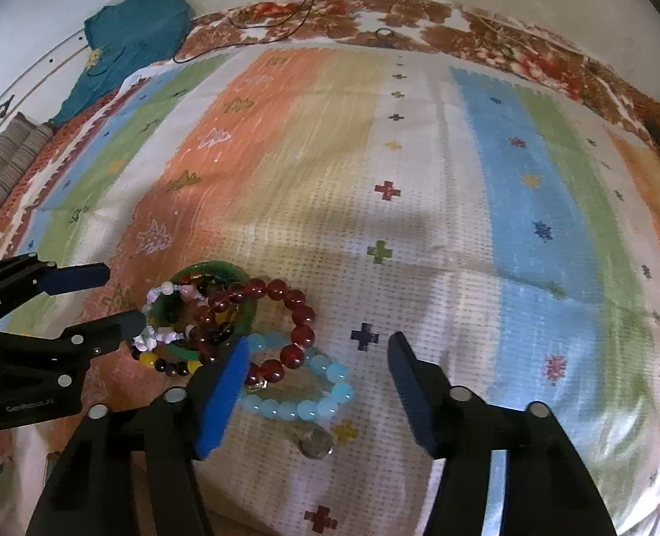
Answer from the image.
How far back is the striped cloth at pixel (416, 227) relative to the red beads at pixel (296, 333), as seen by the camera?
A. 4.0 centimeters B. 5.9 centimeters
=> A
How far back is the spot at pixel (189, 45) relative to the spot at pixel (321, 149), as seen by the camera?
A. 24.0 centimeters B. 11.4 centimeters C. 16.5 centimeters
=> A
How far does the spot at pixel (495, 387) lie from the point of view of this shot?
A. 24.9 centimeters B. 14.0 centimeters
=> B
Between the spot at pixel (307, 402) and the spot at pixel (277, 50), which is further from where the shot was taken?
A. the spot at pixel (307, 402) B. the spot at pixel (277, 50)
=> B
